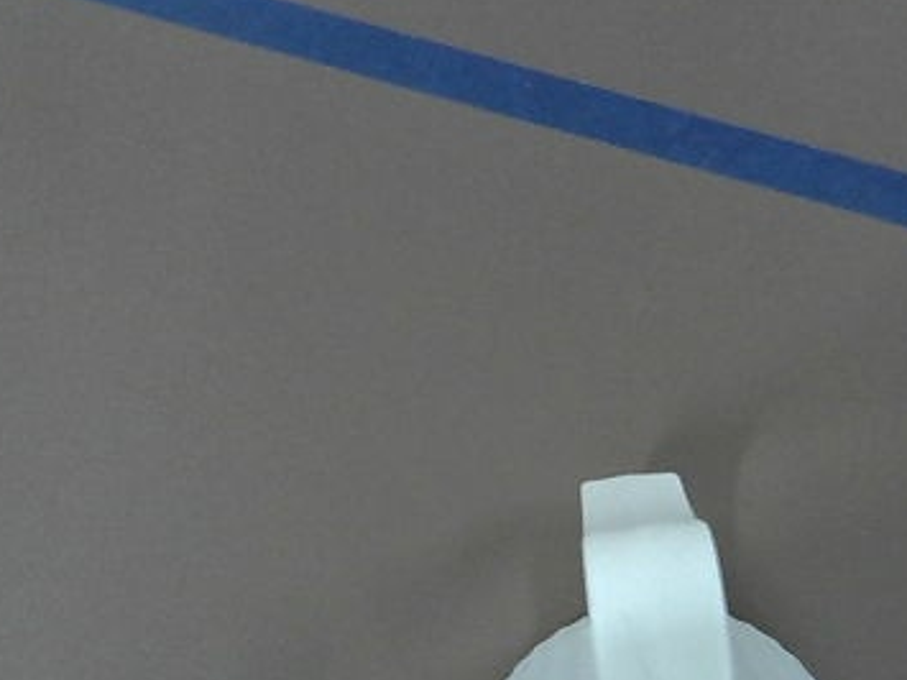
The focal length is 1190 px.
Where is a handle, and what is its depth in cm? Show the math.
Pixel: (655, 594)
Endpoints: (588, 615), (725, 600)
Size in the image = sqrt((725 - 588)^2 + (615 - 600)^2) = 138 px
Real size: about 1.9 cm
Distance = focal length * real size / size in the image = 1190 * 1.9 / 138 = 16.4 cm
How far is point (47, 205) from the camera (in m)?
0.243
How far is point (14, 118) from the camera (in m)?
0.241
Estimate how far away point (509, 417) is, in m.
0.242
